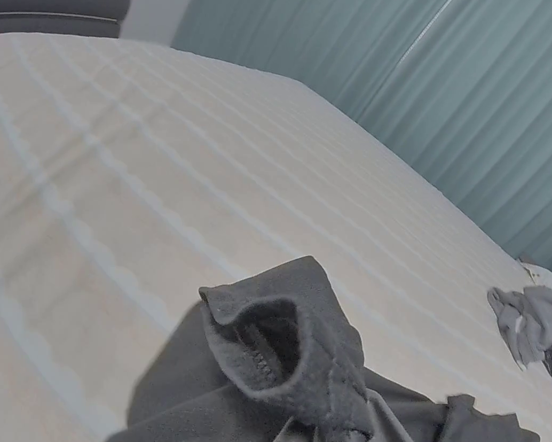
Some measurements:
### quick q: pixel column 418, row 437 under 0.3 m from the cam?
Yep.

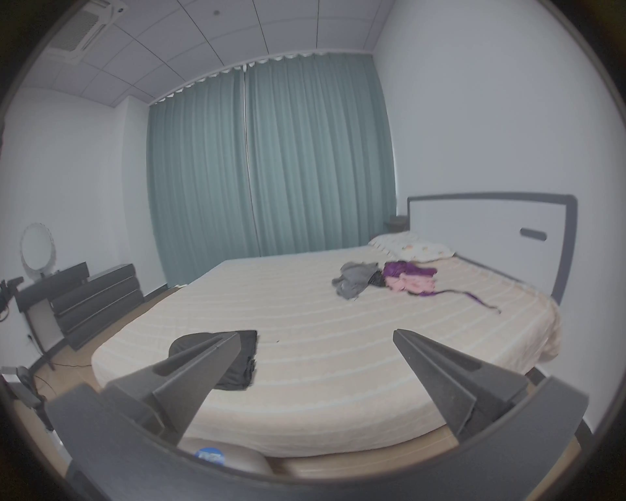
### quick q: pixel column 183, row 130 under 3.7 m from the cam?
Yep.

